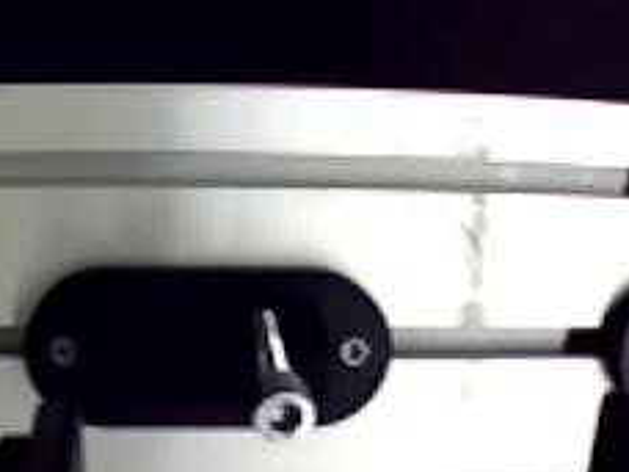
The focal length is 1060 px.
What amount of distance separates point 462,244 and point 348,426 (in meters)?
0.064

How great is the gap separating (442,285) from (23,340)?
0.125 metres

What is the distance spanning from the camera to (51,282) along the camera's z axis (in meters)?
0.296

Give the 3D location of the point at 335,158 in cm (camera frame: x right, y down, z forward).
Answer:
(0.6, -2.2, 30.7)

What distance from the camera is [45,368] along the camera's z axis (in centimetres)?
28.9

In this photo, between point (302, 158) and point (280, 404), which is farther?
point (302, 158)

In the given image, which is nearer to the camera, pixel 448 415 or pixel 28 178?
pixel 28 178

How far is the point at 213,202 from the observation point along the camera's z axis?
300 millimetres

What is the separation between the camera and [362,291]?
0.993 ft

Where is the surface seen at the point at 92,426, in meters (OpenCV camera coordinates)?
(-0.063, 0.054, 0.294)

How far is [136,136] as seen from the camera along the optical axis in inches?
11.60

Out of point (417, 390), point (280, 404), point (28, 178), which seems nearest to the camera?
point (280, 404)

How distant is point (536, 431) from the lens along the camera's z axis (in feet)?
1.067

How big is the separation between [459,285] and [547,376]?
4.2 centimetres

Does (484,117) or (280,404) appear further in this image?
(484,117)

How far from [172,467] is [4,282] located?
74 mm

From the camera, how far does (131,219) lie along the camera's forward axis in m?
0.297

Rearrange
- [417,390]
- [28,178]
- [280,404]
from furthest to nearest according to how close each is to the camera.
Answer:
[417,390], [28,178], [280,404]

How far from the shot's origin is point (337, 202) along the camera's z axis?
30.6 centimetres

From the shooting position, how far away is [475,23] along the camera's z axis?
12.12 inches

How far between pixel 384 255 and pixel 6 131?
114 millimetres

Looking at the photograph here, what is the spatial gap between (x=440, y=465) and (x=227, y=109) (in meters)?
0.126

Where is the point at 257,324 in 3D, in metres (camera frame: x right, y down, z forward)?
(-0.016, 0.024, 0.292)
